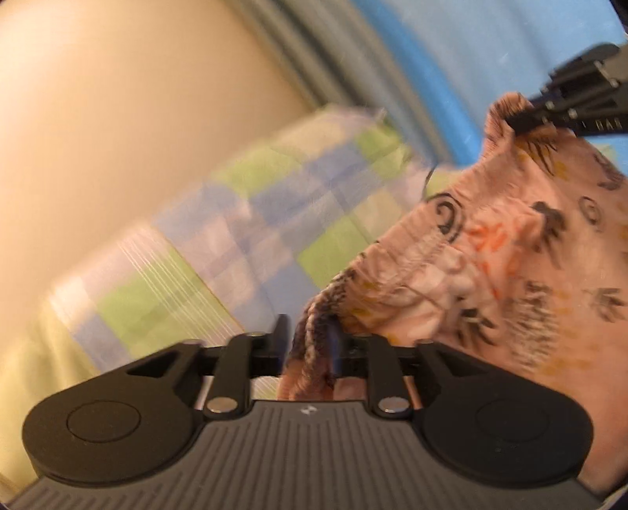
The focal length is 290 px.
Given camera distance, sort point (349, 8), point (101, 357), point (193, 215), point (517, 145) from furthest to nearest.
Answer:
point (349, 8), point (193, 215), point (101, 357), point (517, 145)

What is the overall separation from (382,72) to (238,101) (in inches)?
17.31

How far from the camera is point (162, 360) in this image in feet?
0.28

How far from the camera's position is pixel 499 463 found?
37 mm

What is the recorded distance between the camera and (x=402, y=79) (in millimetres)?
672

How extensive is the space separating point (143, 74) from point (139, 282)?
2.180ft

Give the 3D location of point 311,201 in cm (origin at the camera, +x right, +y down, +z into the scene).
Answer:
(0.6, -10.9, 59.8)

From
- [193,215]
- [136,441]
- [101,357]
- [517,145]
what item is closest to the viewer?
[136,441]

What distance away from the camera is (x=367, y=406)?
0.06m

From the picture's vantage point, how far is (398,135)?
76.7 centimetres

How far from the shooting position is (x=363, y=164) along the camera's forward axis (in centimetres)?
68.9

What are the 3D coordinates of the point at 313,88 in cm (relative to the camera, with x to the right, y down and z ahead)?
(1.5, -55.9, 88.4)

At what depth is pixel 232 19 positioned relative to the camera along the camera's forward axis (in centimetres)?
79.8

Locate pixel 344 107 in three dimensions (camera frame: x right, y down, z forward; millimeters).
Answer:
(109, -457, 835)

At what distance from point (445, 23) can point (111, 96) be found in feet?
2.95

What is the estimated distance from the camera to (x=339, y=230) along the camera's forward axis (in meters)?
0.62

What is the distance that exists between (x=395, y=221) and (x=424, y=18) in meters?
0.54

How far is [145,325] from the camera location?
392 millimetres

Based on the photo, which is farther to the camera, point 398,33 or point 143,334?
point 398,33

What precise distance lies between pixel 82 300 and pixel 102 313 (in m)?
0.04

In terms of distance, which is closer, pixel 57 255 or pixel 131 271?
pixel 131 271

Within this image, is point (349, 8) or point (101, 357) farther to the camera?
point (349, 8)

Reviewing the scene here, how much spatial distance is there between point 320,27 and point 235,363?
92.6cm
